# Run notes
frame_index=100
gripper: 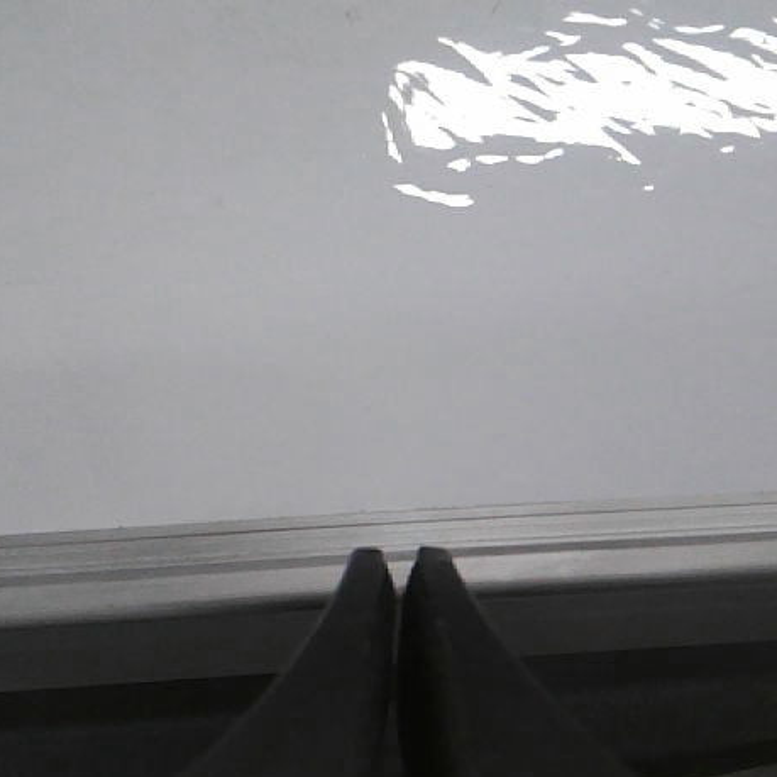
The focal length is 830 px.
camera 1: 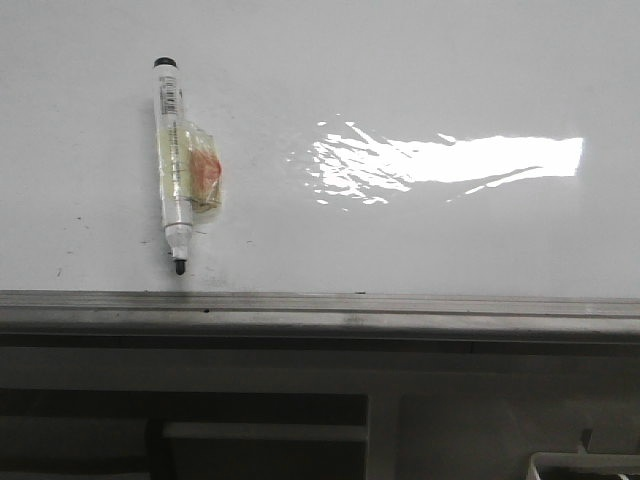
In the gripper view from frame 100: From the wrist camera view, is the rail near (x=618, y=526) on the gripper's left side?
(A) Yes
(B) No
(B)
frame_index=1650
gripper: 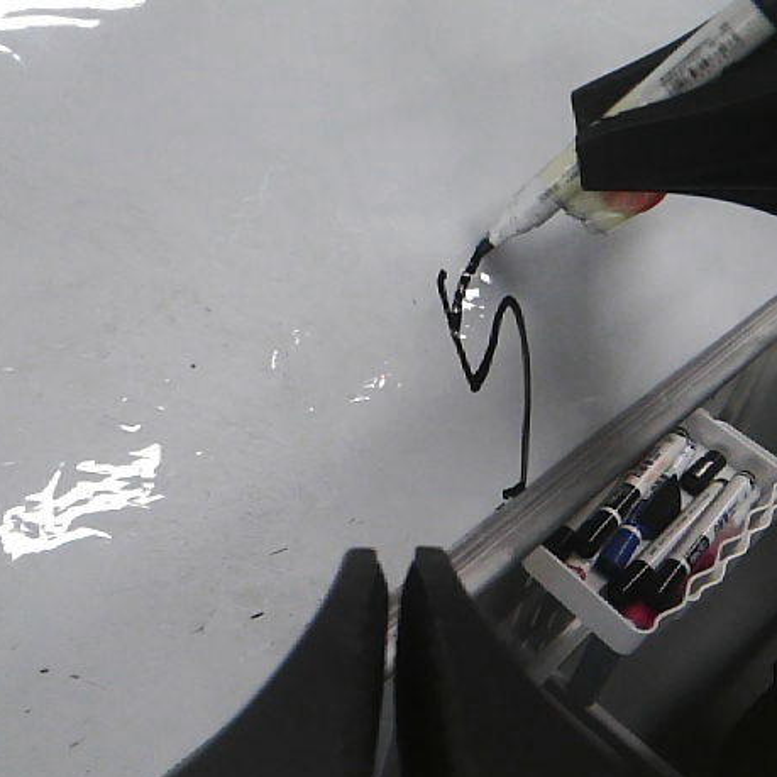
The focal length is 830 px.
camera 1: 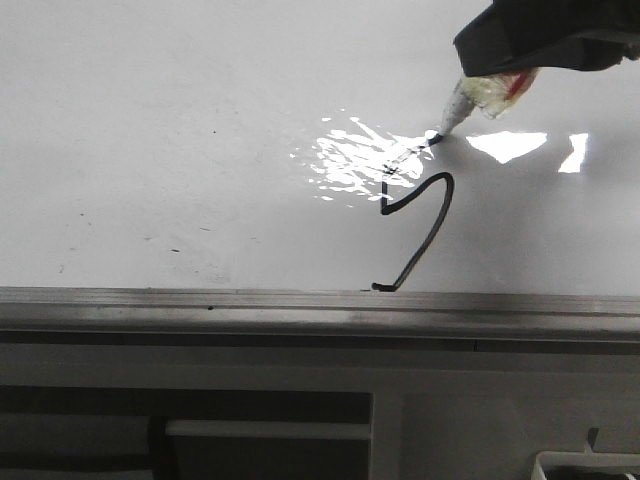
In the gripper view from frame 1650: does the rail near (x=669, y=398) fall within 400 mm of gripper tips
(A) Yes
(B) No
(A)
